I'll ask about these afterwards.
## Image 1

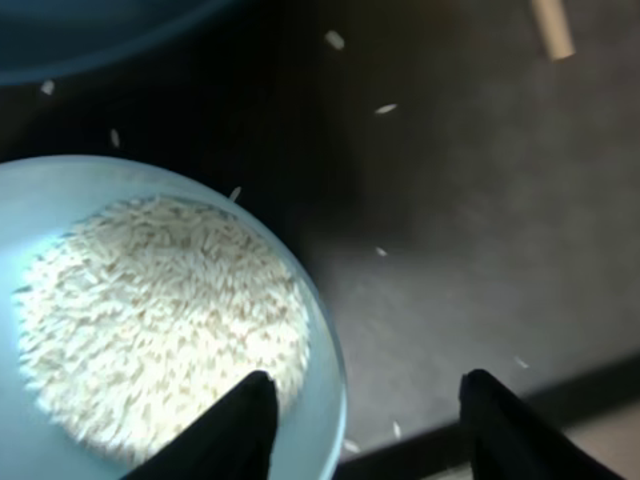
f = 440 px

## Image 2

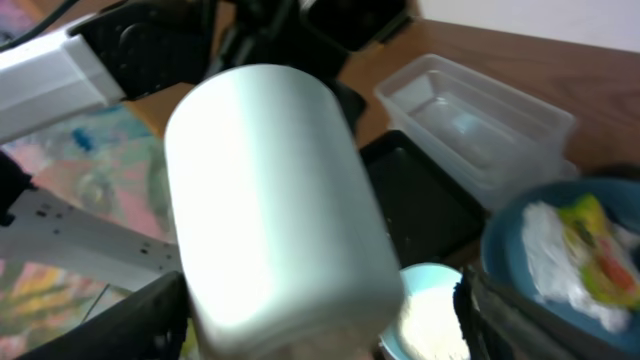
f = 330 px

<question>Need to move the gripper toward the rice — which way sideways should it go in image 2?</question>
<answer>right</answer>
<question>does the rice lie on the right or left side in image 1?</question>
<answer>left</answer>
